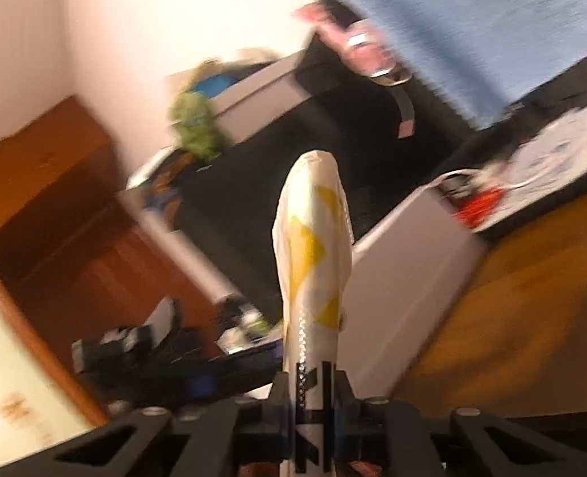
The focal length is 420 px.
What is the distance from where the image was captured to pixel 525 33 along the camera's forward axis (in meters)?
0.44

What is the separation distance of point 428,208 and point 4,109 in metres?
2.23

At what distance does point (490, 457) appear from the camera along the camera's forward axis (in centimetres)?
6.2

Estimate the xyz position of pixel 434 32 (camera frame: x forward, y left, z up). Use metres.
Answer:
(0.525, -0.194, 0.297)

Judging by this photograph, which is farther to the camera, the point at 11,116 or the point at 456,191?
the point at 11,116

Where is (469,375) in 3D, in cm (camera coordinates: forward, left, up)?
(28.3, -13.1, -10.0)

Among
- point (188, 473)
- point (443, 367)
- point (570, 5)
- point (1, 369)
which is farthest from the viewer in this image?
point (1, 369)

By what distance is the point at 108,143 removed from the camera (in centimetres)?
213.4

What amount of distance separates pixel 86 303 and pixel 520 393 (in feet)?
8.28

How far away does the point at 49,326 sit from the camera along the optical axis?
2188 millimetres

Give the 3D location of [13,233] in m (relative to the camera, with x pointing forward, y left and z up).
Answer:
(1.915, 1.502, 0.069)

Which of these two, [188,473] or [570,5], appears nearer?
[188,473]

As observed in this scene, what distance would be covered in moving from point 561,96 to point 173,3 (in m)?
1.10

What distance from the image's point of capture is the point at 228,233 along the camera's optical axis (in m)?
0.73

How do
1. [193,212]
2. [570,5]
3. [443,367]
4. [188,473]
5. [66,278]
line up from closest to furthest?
[188,473], [443,367], [570,5], [193,212], [66,278]

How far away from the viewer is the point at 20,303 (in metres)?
2.16

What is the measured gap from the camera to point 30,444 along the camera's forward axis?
1.61 metres

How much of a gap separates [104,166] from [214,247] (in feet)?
5.92

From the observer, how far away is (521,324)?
27.6 centimetres

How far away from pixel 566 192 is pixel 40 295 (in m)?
2.63

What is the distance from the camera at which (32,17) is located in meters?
1.52

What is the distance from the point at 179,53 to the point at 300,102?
0.65 meters
